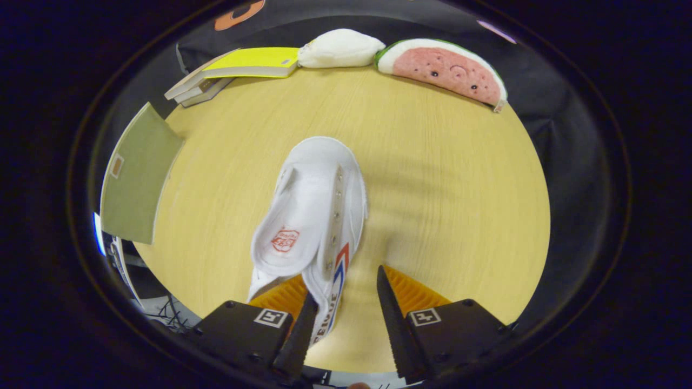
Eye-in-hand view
> the depth at the round wooden table located at column 432, row 178?
It's 19.6 centimetres away.
> If you measured from the camera, would the point at column 476, row 265 or the point at column 284, row 109 be closer?
The point at column 476, row 265, it seems.
> What's the camera's distance to the point at column 232, row 267?
16.8 centimetres or so.
> what is distance of the point at column 338, row 105 to the camera
The depth is 23.8 centimetres.
> What's the depth to the point at column 410, row 159?
It's about 20.4 centimetres away.
> Distance from the round wooden table located at column 432, row 178 to the point at column 410, row 159?
It's about 3.8 centimetres.
> Judge whether the point at column 401, row 227 lies more than 9 centimetres away from the camera. Write 1 for yes and 0 for no.
1
> What's the camera's distance to the point at column 244, row 214?
I'd estimate 18.9 centimetres.
